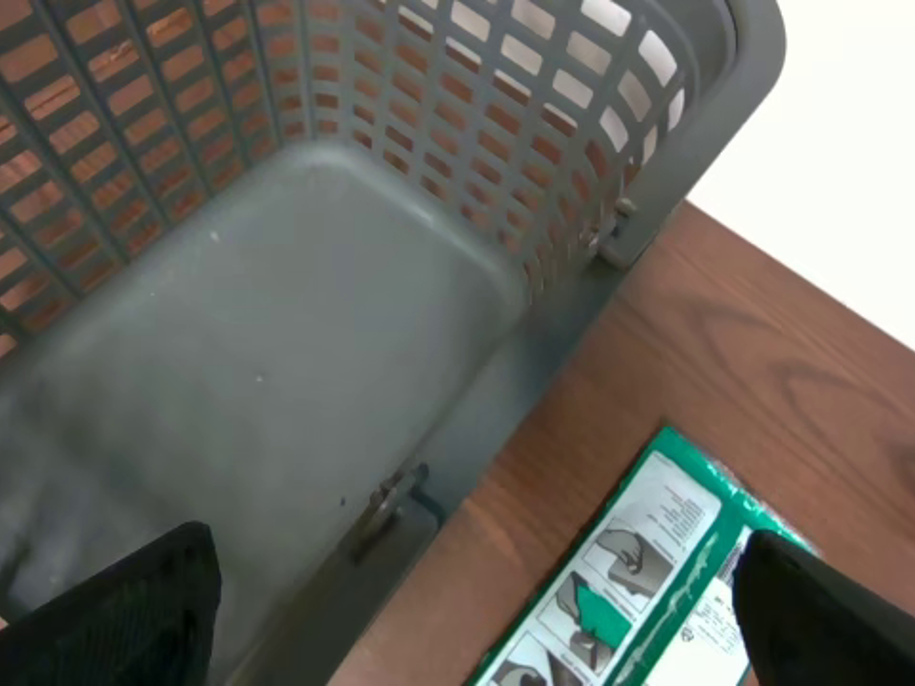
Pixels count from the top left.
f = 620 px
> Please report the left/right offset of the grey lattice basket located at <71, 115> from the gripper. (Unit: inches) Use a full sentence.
In the left-right direction, the grey lattice basket located at <71, 115> is displaced from the claw by 8.3 in left.
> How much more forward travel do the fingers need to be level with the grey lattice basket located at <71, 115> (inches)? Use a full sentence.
Counting only the direction the gripper points, the grey lattice basket located at <71, 115> is ahead of the jaw tips by 10.4 in.
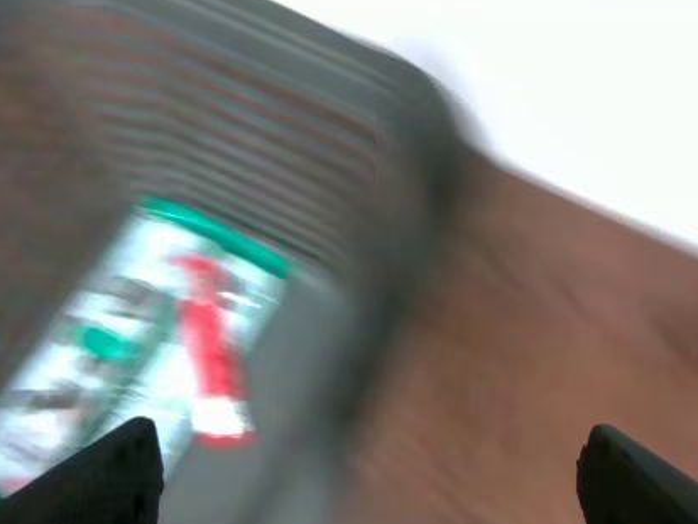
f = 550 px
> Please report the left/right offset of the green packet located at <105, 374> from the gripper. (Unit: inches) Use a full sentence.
In the left-right direction, the green packet located at <105, 374> is displaced from the claw by 8.5 in left.
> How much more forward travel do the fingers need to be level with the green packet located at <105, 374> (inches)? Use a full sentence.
Counting only the direction the gripper points, the green packet located at <105, 374> is ahead of the jaw tips by 10.9 in.
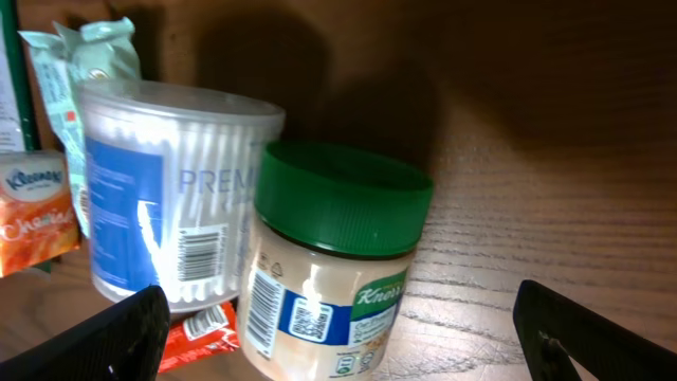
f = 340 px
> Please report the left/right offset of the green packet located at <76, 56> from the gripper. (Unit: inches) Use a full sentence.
In the left-right direction, the green packet located at <76, 56> is displaced from the claw by 5.3 in left.
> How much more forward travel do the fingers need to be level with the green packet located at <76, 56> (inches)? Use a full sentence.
Counting only the direction the gripper points, the green packet located at <76, 56> is ahead of the jaw tips by 4.5 in.
